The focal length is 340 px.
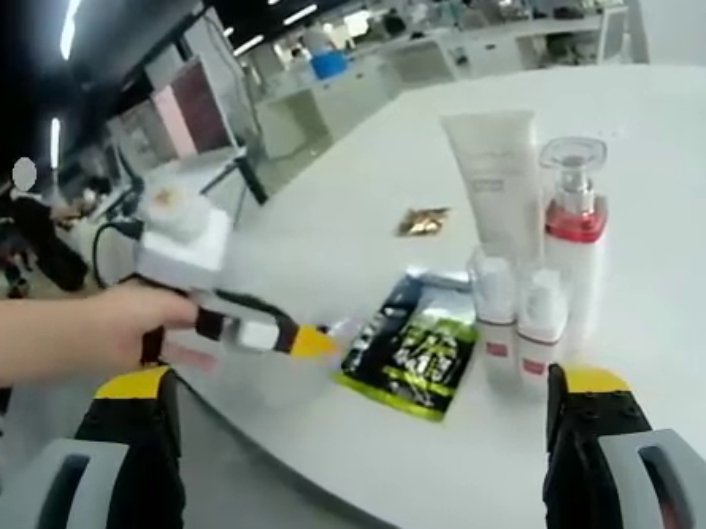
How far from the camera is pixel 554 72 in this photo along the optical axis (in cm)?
77.6

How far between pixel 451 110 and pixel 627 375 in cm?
78.6

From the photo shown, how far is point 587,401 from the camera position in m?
0.075

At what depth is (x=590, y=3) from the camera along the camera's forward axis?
2174 millimetres

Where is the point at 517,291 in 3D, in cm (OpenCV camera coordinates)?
(8.9, 1.7, 16.5)

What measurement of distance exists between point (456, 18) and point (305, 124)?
2.390 metres

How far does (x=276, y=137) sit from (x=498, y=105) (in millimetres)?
3106

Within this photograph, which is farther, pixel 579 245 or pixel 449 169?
pixel 449 169

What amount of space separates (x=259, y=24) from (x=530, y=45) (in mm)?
3582

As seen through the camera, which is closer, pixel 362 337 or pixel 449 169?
pixel 362 337

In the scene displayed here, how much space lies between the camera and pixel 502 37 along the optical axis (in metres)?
1.747

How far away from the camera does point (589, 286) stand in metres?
0.173

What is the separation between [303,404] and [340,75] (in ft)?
9.274

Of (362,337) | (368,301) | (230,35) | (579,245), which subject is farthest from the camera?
(230,35)

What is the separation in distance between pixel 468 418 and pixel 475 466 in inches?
1.61

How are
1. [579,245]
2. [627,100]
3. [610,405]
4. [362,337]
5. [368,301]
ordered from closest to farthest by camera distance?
[610,405] < [579,245] < [362,337] < [368,301] < [627,100]

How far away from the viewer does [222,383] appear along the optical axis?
35.6 cm

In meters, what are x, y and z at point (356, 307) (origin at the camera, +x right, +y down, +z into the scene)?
(0.003, 0.048, 0.376)

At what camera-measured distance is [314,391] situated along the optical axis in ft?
1.002

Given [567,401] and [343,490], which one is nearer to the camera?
[567,401]

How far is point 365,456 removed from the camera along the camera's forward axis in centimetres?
23.6

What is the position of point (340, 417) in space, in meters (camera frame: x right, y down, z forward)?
(-0.012, 0.135, 0.274)

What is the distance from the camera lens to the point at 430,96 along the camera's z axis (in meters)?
0.983
